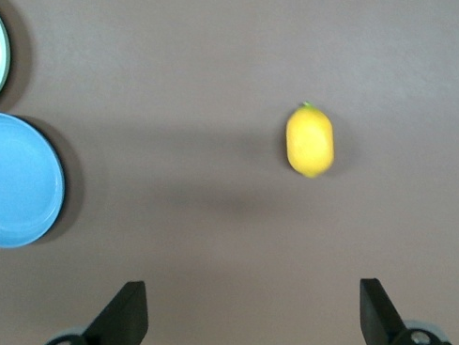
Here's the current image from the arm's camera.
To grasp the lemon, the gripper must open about 0.05 metres.
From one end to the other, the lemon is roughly 0.09 metres.
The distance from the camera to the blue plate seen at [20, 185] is 0.54 metres.
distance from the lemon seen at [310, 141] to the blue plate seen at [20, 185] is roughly 0.44 metres
